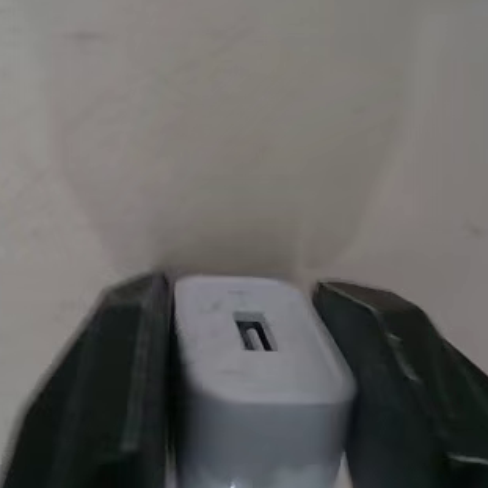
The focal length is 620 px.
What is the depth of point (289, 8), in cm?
9.4
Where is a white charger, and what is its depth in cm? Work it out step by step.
Location: (267, 394)
Edges: (179, 436), (344, 434)
Span in the image = √((344 - 179)² + (436 - 434)²) = 165 px
Physical span ≈ 2.1 cm
Distance from the camera = focal length · physical span / span in the image = 620 · 2.1 / 165 = 7.9 cm
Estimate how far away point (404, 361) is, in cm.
7.2
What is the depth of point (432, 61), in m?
0.099
